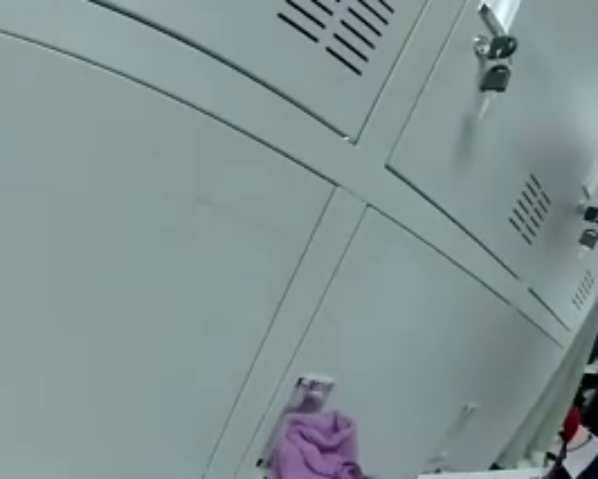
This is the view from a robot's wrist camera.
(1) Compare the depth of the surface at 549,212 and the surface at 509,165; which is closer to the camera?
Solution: The surface at 509,165
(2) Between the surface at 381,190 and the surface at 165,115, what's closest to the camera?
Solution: The surface at 165,115
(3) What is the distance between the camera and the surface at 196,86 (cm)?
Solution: Approximately 18.9 centimetres
